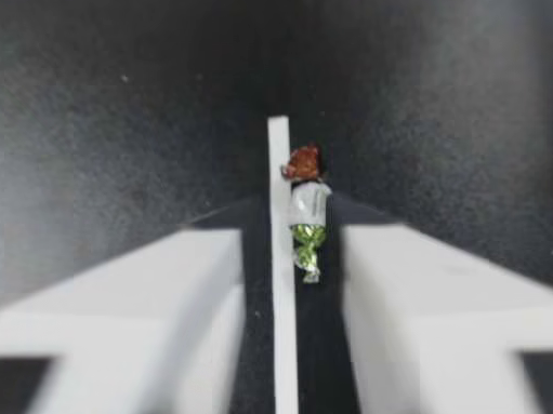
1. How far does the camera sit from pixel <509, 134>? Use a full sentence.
The depth of pixel <509, 134> is 316 millimeters.
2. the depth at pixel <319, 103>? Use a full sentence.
Pixel <319, 103> has a depth from the camera of 325 millimeters.
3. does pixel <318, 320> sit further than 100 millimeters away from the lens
yes
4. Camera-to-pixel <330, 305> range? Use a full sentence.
The depth at pixel <330, 305> is 289 millimeters.
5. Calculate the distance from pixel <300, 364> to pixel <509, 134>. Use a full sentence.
The real-world distance between pixel <300, 364> and pixel <509, 134> is approximately 142 millimeters.
